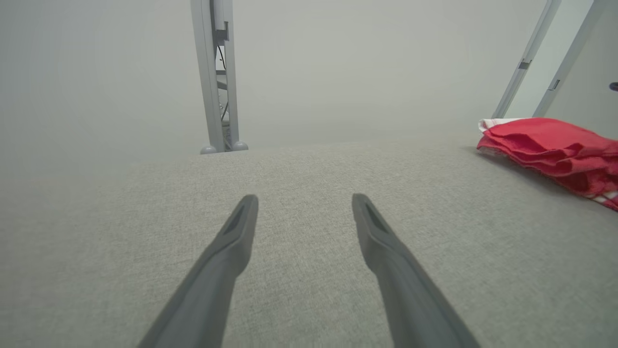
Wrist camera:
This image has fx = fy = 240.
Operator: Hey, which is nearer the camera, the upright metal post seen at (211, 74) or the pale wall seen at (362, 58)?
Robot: The upright metal post.
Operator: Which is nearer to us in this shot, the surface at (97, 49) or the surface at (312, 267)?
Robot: The surface at (312, 267).
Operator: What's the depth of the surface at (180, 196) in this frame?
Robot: 208 millimeters.
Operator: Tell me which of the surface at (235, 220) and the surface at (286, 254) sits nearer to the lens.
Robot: The surface at (235, 220).
